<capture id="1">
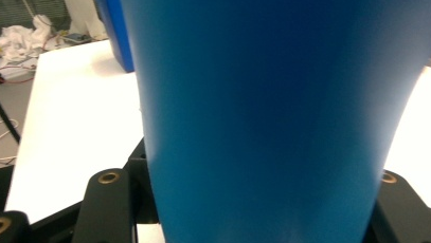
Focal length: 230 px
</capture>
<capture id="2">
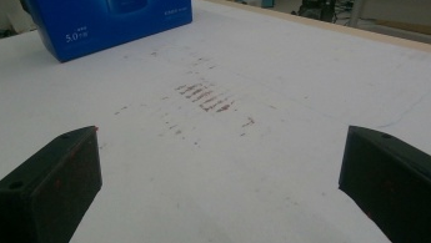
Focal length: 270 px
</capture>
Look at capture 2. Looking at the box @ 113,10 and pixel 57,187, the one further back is the box @ 113,10.
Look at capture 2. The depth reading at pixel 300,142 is 23.9 centimetres.
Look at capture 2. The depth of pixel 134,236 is 17.5 centimetres.
